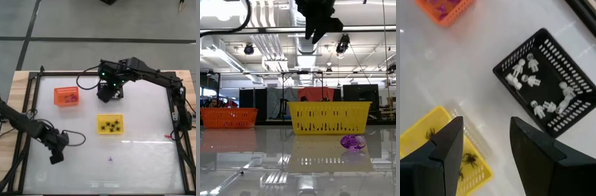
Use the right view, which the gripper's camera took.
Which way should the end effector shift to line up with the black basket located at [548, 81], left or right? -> right
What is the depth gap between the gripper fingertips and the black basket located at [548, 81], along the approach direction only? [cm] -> about 23.1cm
